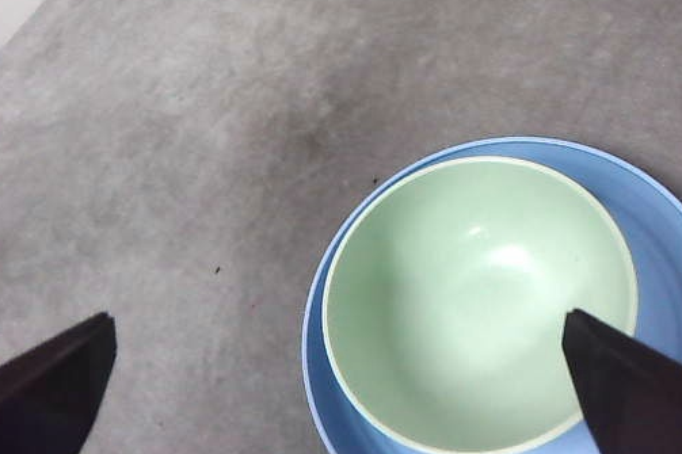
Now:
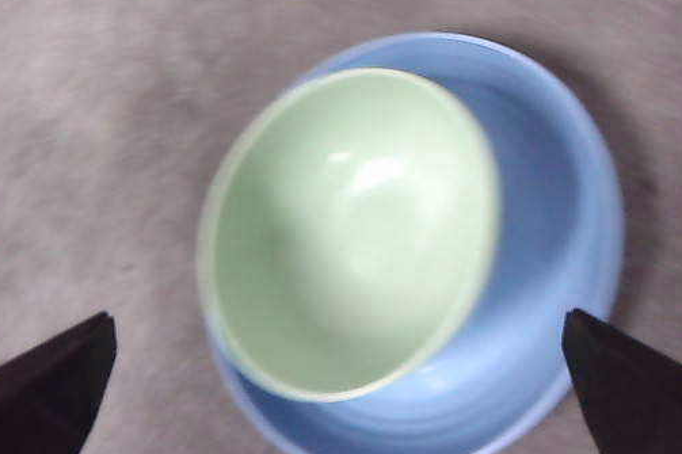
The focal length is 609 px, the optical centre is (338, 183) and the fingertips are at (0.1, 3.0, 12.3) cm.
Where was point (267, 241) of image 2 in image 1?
[379, 287]
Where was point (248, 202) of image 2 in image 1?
[369, 247]
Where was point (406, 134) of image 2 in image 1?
[541, 229]
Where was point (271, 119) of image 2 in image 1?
[413, 178]
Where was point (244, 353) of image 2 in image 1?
[342, 383]
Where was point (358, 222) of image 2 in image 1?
[469, 296]
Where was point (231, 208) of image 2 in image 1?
[352, 248]
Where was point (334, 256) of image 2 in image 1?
[437, 320]
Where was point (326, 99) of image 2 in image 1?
[472, 175]
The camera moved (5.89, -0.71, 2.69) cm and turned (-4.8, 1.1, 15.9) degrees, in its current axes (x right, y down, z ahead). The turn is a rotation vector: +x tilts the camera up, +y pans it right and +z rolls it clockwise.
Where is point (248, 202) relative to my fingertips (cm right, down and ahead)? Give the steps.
In image 1: (369, 247)
Lens distortion: small
With the camera's turn undone = (369, 247) rotated by (4.8, -1.1, -15.9) degrees = (367, 187)
Disparity in x = 367 - 248 = 119 px
Pixels from centre = 367 - 338 = 29 px
Depth = (focal length · move right - pixels from centre · move ahead) / disparity = (609 · 5.89 - 29 · 2.69) / 119 = (3587.01 - 78.01) / 119 = 3509 / 119 = 29.5 cm
Right of the camera = (x - centre x) · depth / focal length = (248 - 338) · 29.5 / 609 = -4.4 cm
Down from the camera = (y - centre y) · depth / focal length = (202 - 183) · 29.5 / 609 = 0.9 cm
From the fingertips = (right, down, depth) - fingertips = (-4.4, 0.9, 29.5) - (0.1, 3.0, 12.3) = (-4.5, -2.1, 17.2) cm
Between the fingers? no
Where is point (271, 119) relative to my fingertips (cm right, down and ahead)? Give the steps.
In image 1: (413, 178)
Lens distortion: small
With the camera's turn undone = (413, 178) rotated by (4.8, -1.1, -15.9) degrees = (390, 109)
Disparity in x = 390 - 271 = 119 px
Pixels from centre = 390 - 338 = 52 px
Depth = (focal length · move right - pixels from centre · move ahead) / disparity = (609 · 5.89 - 52 · 2.69) / 119 = (3587.01 - 139.88) / 119 = 3447.13 / 119 = 29.0 cm
Right of the camera = (x - centre x) · depth / focal length = (271 - 338) · 29.0 / 609 = -3.2 cm
Down from the camera = (y - centre y) · depth / focal length = (119 - 183) · 29.0 / 609 = -3.0 cm
From the fingertips = (right, down, depth) - fingertips = (-3.2, -3.0, 29.0) - (0.1, 3.0, 12.3) = (-3.3, -6.0, 16.7) cm
Between the fingers? no
